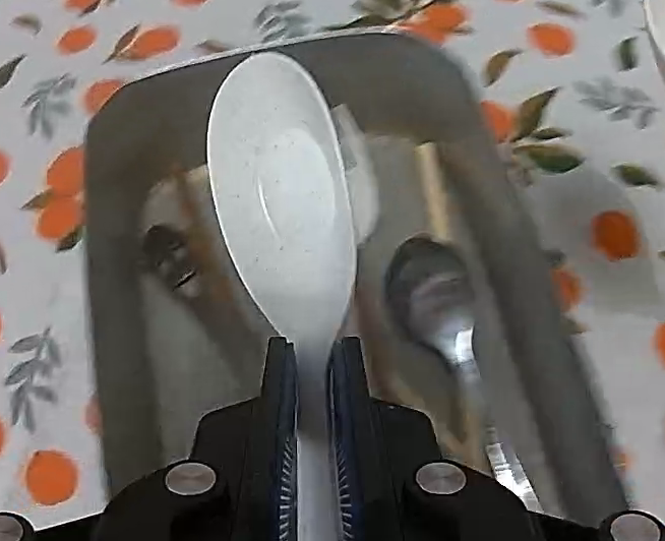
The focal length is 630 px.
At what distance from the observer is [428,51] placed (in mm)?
194

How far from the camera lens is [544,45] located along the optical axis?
0.868ft

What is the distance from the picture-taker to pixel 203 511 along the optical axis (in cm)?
7.8

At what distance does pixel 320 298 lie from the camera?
14.0 centimetres

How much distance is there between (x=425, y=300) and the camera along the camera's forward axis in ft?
0.688

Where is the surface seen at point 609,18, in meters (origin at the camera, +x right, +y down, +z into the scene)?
(0.140, -0.122, 0.273)

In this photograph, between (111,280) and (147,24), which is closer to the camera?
(111,280)

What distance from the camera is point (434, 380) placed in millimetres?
198

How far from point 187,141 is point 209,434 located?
146 millimetres

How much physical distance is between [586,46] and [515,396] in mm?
171

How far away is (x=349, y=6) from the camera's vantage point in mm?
277

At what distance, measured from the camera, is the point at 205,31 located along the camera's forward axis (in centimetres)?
27.3

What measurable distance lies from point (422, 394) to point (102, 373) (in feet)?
0.323

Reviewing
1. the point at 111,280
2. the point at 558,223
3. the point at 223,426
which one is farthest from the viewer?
the point at 558,223

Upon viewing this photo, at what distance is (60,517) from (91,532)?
5.10 inches

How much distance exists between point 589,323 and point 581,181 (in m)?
0.060

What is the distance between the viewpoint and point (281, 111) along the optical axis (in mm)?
154

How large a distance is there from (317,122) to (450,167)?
0.090 meters

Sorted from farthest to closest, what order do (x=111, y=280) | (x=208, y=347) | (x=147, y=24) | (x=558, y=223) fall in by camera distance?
(x=147, y=24) > (x=558, y=223) > (x=208, y=347) > (x=111, y=280)

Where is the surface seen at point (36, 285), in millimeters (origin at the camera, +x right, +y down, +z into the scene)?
(-112, 8, 219)

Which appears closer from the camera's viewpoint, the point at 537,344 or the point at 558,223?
the point at 537,344

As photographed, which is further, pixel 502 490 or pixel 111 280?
pixel 111 280

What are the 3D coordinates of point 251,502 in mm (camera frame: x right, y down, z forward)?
(-11, 32, 81)
